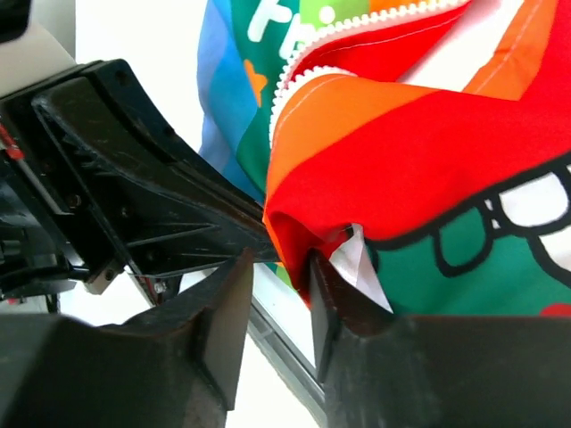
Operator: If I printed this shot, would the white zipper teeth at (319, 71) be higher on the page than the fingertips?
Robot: Yes
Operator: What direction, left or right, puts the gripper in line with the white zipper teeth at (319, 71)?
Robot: Right
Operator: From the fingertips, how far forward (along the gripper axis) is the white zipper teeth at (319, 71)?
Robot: 5 cm
